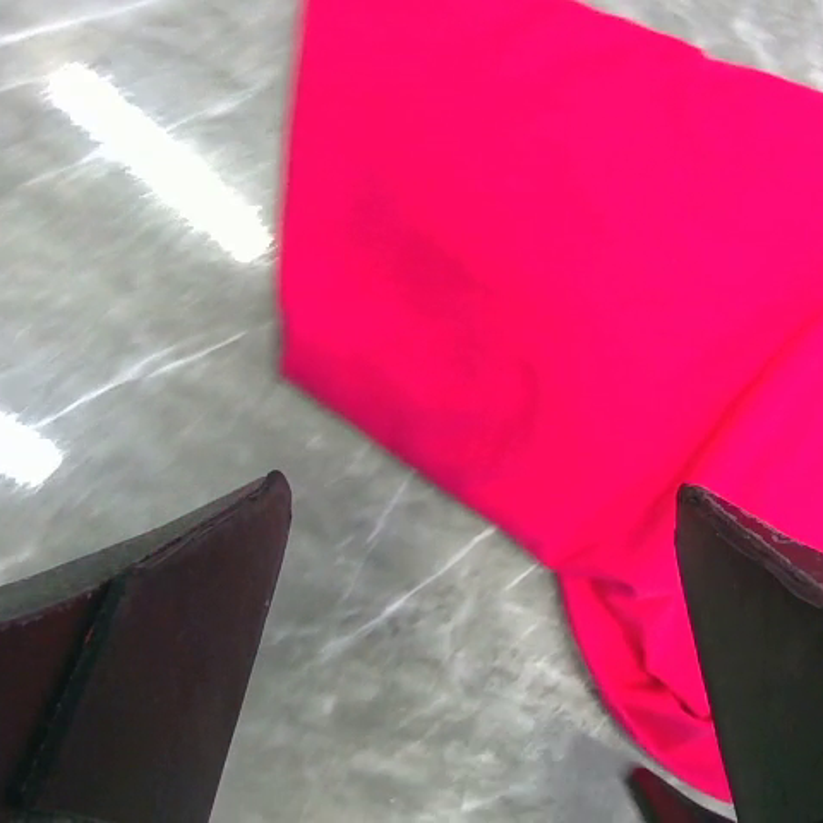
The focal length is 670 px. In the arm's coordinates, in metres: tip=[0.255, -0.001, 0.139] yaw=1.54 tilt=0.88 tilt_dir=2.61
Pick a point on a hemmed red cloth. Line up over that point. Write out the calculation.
Hemmed red cloth: at (602, 266)
Spot straight below the gripper: (328, 420)
Error right in the image ≈ 0.125 m
Error up in the image ≈ 0.064 m
Image right, in the arm's axes = (cos(yaw), sin(yaw)) = (cos(1.54), sin(1.54)) = (0.031, 1.000)
Image up, in the arm's axes = (-sin(yaw), cos(yaw)) = (-1.000, 0.031)
Move = error right × image right + error up × image up = 0.125 × (0.031, 1.000) + 0.064 × (-1.000, 0.031) = (-0.060, 0.127) m
New position = tip + move = (0.255, -0.001) + (-0.060, 0.127) = (0.195, 0.126) m
Distance to move = √((-0.060)² + 0.127²) = 0.140 m
Lined up already (within 0.02 m)? 0.140 ≥ 0.02, so no
